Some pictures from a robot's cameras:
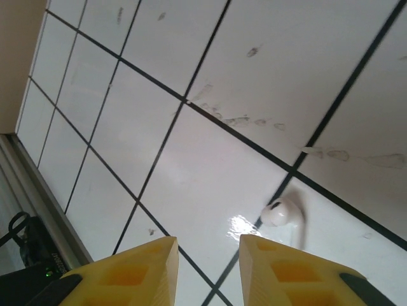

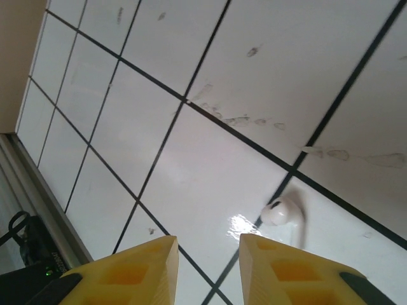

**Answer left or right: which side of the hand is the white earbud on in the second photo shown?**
right

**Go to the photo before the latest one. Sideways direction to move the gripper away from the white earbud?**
left

